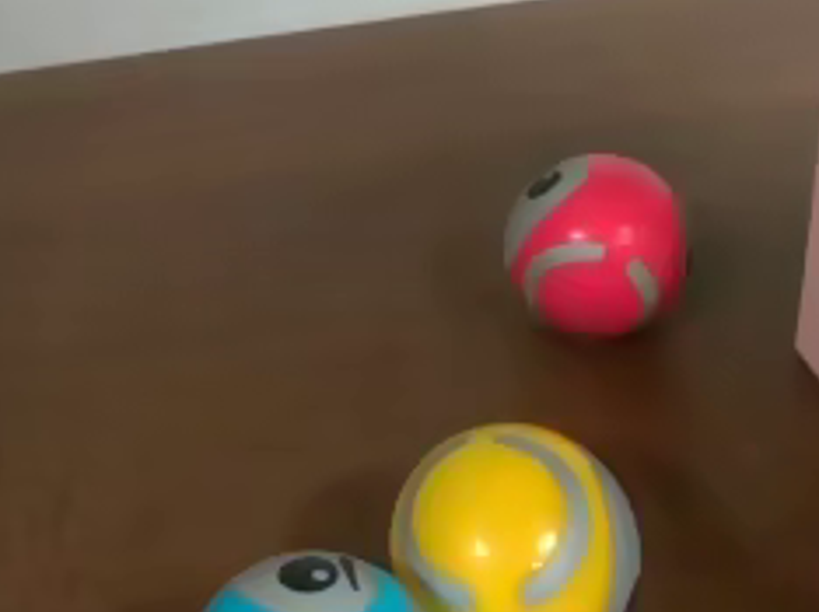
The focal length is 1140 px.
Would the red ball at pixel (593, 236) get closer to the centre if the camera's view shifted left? No.
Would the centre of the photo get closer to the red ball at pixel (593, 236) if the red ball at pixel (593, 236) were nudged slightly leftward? Yes.
